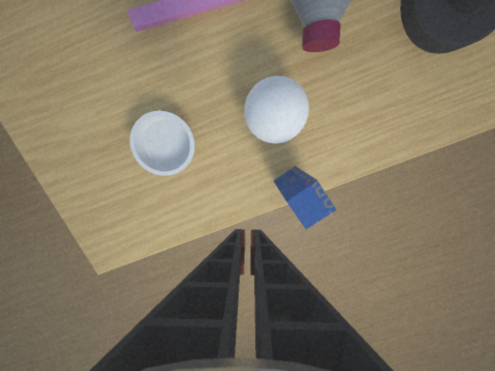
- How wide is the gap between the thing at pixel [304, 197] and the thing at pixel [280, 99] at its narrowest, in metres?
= 0.031
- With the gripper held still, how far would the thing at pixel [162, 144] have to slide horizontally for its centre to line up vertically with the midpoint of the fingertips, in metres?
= 0.093
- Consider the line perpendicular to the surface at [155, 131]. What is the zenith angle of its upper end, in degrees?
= 0
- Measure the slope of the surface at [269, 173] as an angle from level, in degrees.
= 0
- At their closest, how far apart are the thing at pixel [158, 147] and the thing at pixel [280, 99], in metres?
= 0.053
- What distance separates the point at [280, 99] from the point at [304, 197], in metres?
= 0.077
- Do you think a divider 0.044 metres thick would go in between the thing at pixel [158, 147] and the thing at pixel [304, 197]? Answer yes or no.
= yes
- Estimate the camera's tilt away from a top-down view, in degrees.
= 14
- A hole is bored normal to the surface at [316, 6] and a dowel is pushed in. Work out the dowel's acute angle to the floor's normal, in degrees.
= 43
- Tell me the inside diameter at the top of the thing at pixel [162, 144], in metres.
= 0.053
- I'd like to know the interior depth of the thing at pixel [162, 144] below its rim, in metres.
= 0.013
